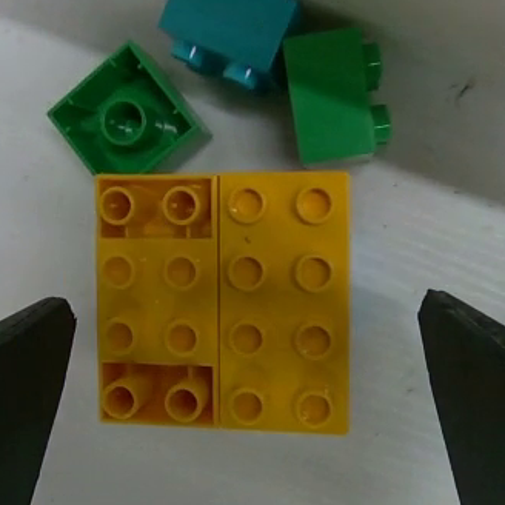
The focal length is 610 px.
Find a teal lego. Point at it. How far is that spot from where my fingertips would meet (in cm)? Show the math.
Where the fingertips would meet: at (244, 307), depth ≈ 14.9 cm
Teal lego: at (227, 20), depth ≈ 15.2 cm
Forward = object depth - fingertip depth = 15.2 - 14.9 = 0.3 cm
Right of the fingertips ≈ -0.5 cm
Down from the fingertips ≈ -7.1 cm
Straight-line distance = √(forward² + right² + down²) = √(0.3² + (-0.5)² + (-7.1)²) = 7.1 cm
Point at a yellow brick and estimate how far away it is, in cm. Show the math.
Position in the image: (282, 220)
Edges: (284, 173), (284, 430)
Size in the image = 430 - 173 = 257 px
Real size ≈ 6.0 cm
Depth = focal length × real size / size in the image = 610 × 6.0 / 257 = 14.2 cm
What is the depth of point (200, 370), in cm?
14.7
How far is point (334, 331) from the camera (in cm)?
14.0
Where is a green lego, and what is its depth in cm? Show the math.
Position in the image: (128, 123)
Edges: (82, 161), (173, 87)
Size in the image = √((173 - 82)² + (161 - 87)²) = 117 px
Real size ≈ 3.2 cm
Depth = focal length × real size / size in the image = 610 × 3.2 / 117 = 16.7 cm
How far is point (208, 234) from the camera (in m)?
0.15
